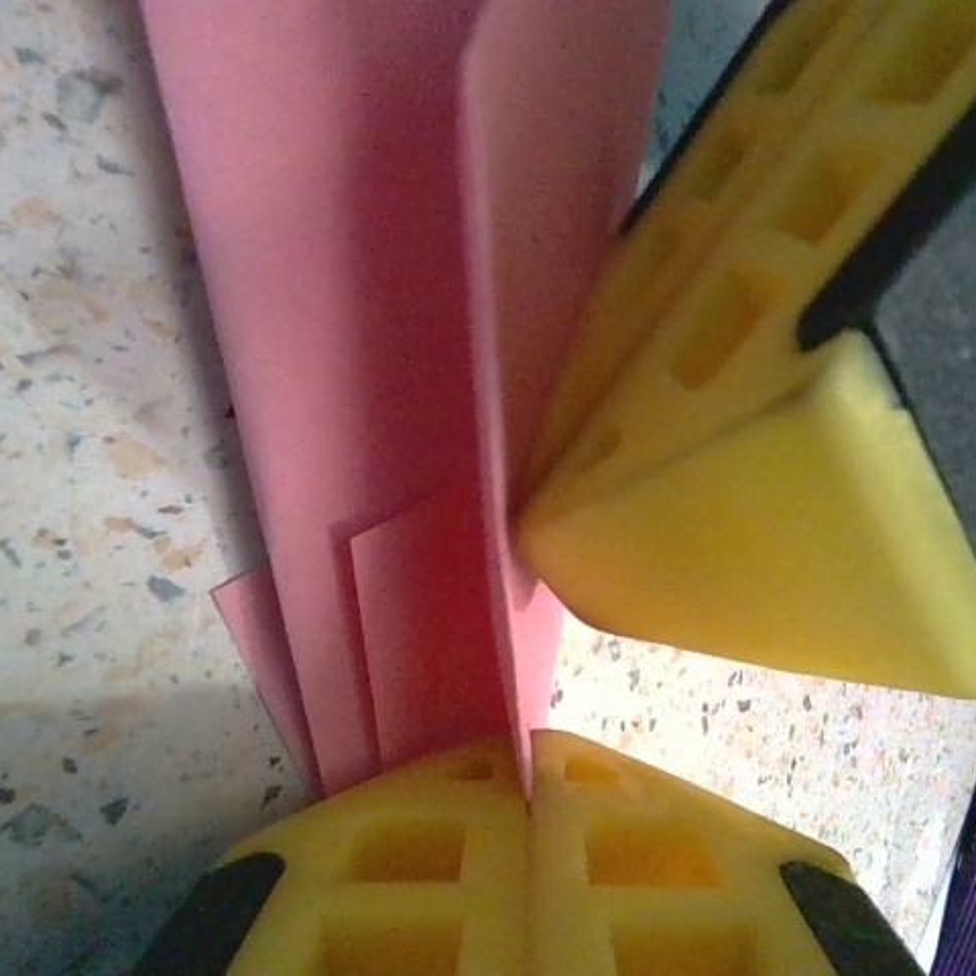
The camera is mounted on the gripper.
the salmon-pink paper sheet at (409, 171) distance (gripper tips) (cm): 6.9
